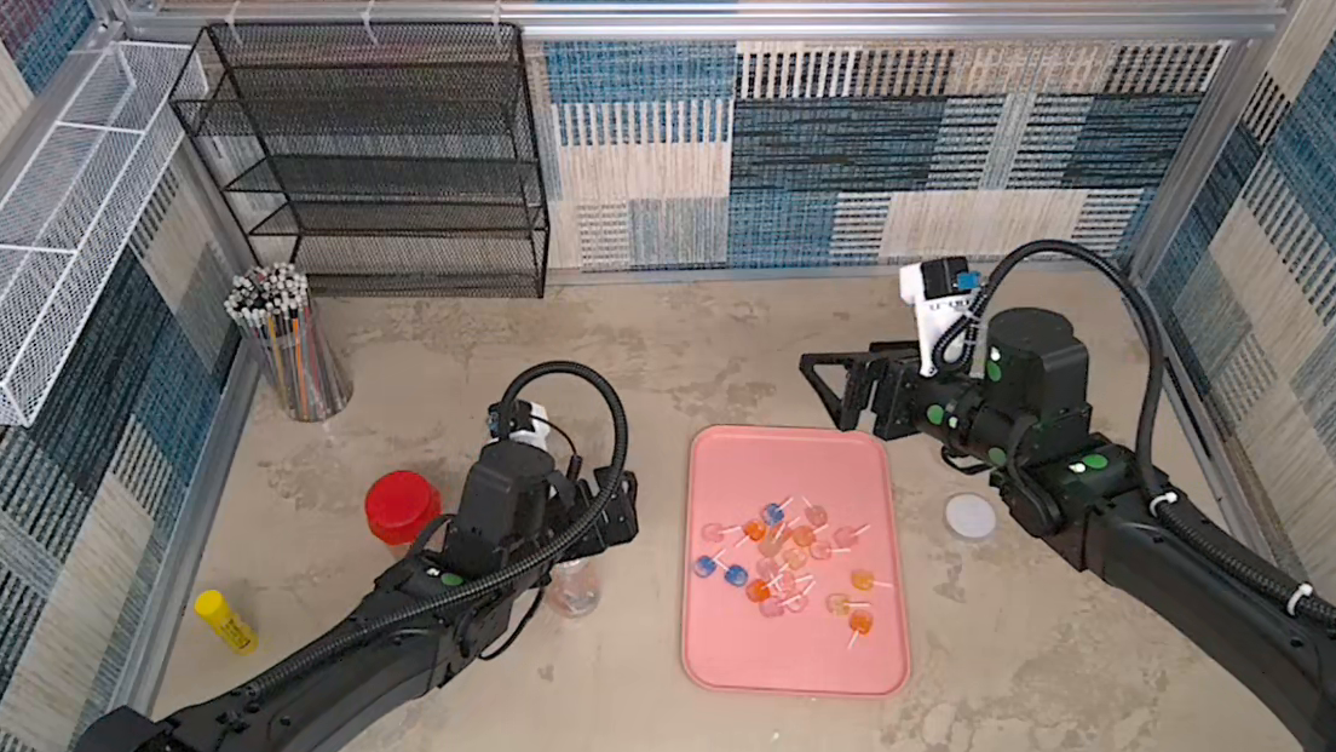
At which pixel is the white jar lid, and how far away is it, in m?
(966, 515), 0.998 m
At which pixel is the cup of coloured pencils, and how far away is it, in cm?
(276, 300), 95.9 cm
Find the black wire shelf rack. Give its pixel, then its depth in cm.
(370, 159), 112.5 cm
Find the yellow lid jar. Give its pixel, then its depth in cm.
(212, 604), 84.6 cm
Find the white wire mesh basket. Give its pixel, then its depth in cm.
(111, 132), 89.2 cm
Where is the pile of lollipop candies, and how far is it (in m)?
(785, 556), 0.968 m
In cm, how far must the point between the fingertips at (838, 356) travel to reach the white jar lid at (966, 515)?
29.9
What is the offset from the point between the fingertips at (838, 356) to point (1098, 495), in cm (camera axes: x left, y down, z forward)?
-12.7, 9.2, -22.5
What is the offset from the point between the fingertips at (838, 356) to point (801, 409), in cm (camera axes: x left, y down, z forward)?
-0.8, 6.1, 27.5
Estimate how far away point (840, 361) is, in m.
0.740
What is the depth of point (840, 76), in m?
1.058
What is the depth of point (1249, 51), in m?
0.992
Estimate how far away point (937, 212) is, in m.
1.215
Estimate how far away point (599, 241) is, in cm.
122.9
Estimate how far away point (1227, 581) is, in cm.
51.9
